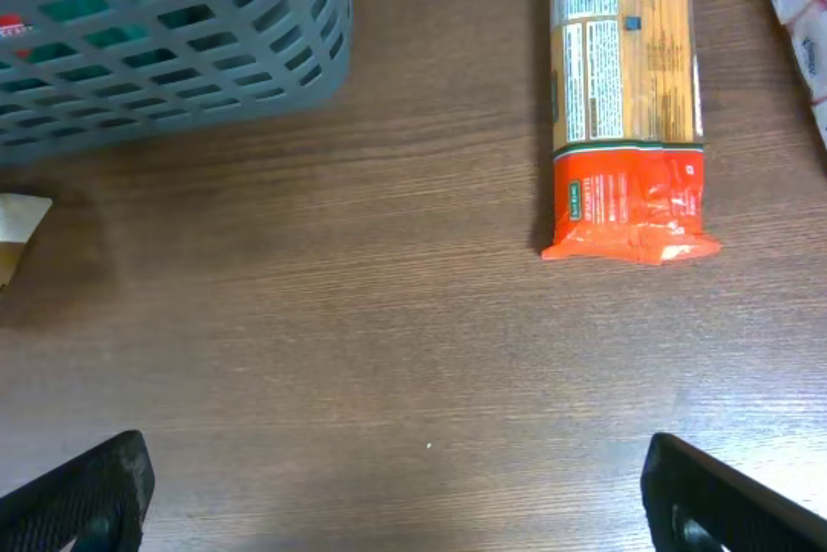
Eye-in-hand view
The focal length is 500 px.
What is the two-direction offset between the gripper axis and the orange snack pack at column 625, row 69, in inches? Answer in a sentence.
The move is 5.3in to the right and 2.4in up.
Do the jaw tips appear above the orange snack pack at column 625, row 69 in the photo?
No.
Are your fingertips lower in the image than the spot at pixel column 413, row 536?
No.
